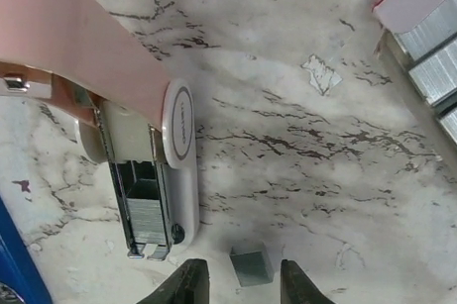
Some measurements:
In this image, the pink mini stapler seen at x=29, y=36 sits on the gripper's left.
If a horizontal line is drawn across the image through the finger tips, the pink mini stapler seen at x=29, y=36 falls above it.
